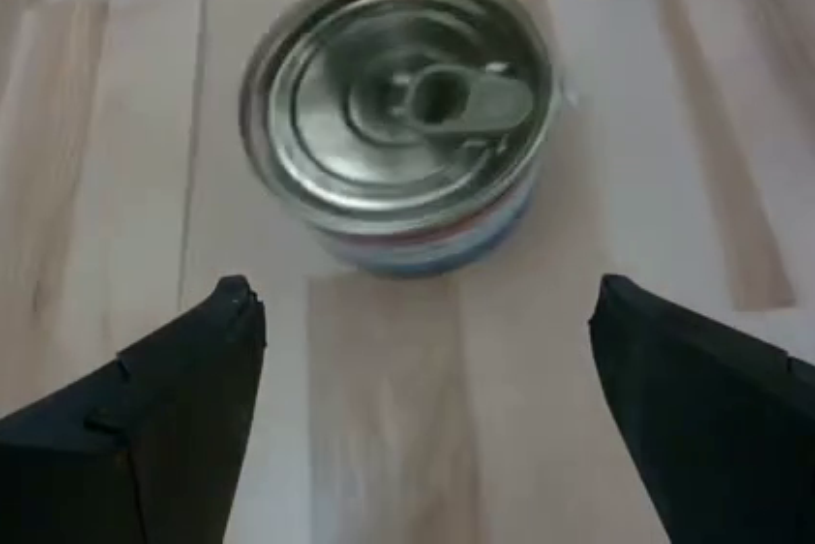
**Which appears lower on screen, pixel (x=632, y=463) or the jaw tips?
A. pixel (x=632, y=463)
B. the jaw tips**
A

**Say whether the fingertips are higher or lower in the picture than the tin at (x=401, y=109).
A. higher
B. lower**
B

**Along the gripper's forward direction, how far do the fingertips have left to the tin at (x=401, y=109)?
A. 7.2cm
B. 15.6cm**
A

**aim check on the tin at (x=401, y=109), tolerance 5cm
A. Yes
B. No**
A

